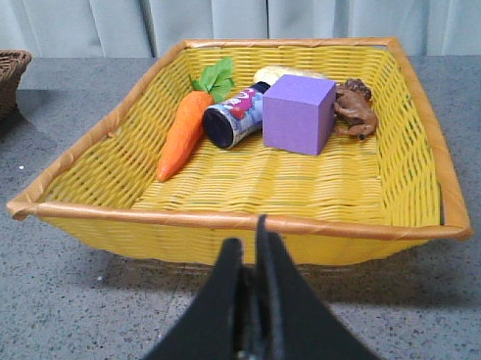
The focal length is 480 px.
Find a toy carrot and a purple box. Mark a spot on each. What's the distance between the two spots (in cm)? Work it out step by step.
Toy carrot: pixel (182, 132), depth ~ 49.2 cm
Purple box: pixel (298, 113), depth ~ 47.3 cm
Difference in the image plane ~ 11.7 cm
Depth difference = 49.2 - 47.3 = 1.9 cm
Total distance = sqrt(difference in the image plane**2 + depth difference**2) = sqrt(11.7**2 + 1.9**2) = 11.9 cm
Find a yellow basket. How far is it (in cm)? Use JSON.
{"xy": [228, 224], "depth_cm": 29.4}
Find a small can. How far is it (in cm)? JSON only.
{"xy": [236, 113], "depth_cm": 49.5}
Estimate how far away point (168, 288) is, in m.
0.36
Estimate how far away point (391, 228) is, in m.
0.29
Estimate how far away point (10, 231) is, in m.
0.43
